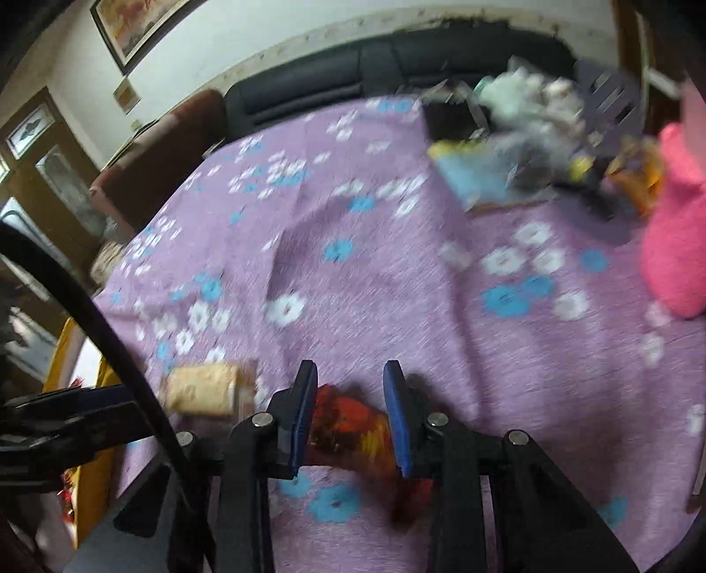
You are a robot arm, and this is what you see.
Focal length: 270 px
**distance camera the brown chair near (168, 145)
[metres] No need to be exact.**
0.99 meters.

**Measure the straight-line distance from the dark red snack packet near (353, 423) to the black sofa near (388, 70). [metres] No need to be exact.**
1.21 meters.

**How far is the black sofa near (388, 70) from me, looking through this camera in metres? No need to be exact.**
0.81 meters.

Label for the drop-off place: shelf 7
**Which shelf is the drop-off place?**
The drop-off place is shelf 7.

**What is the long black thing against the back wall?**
A sofa

**Judging by depth only, is pixel (441, 124) nearer to the viewer than pixel (313, 521)?**
Nope.

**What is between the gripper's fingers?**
A shiny red packet with some yellow on it is between the gripper's fingers.

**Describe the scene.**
A black gripper reaches over a surface covered with a purple cloth patterned with white and blue flowers, where a couple of small packets lie. Assorted items are piled towards the back, and a bright pink object stands on the right. Behind are dark and brown seats, a pale wall with a framed picture, and a wooden door with glass panels.

